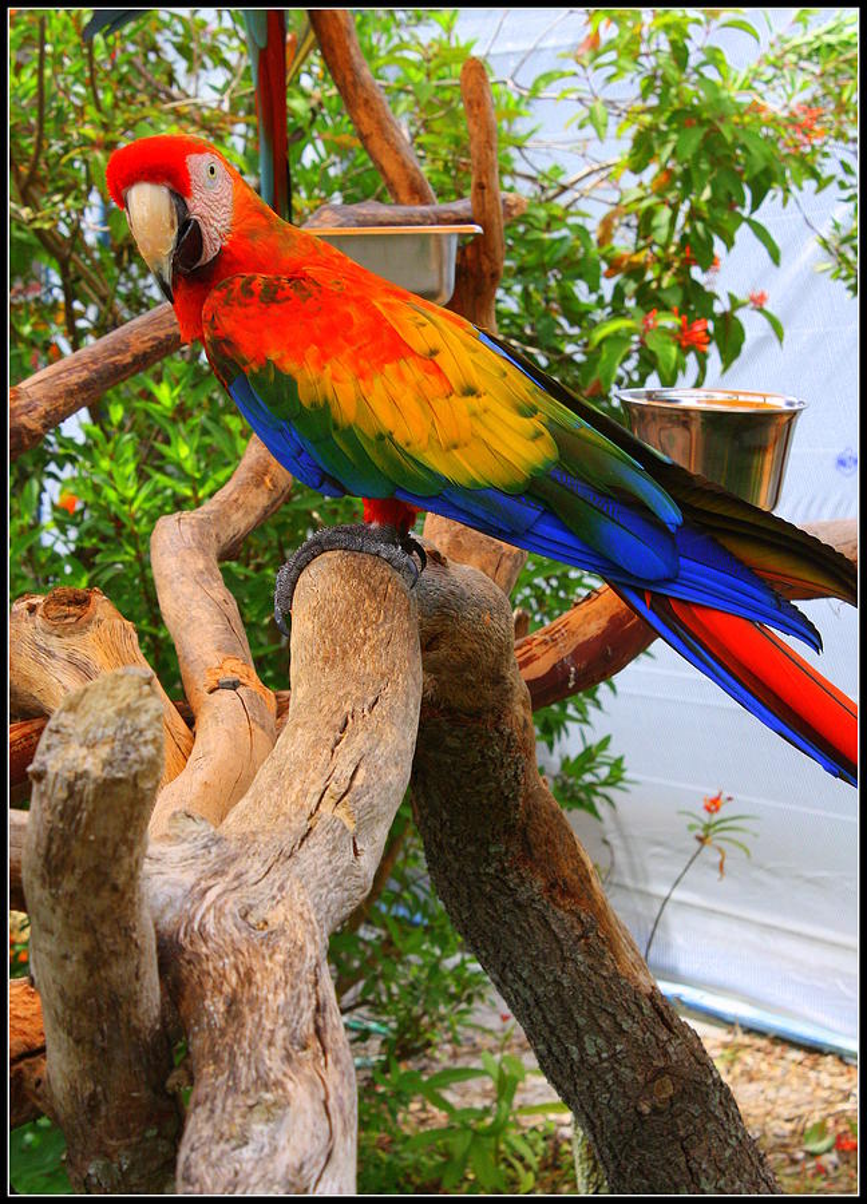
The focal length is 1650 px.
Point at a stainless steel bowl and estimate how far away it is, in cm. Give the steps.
Pixel: (720, 435)
Edge pixels: (617, 396), (787, 456)
Size in the image = √((787 - 617)² + (456 - 396)²) = 180 px
True size ≈ 14.0 cm
Distance = focal length × true size / size in the image = 1650 × 14.0 / 180 = 128.3 cm
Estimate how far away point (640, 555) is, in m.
1.02
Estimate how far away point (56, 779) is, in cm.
71.0
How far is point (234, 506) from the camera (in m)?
1.38
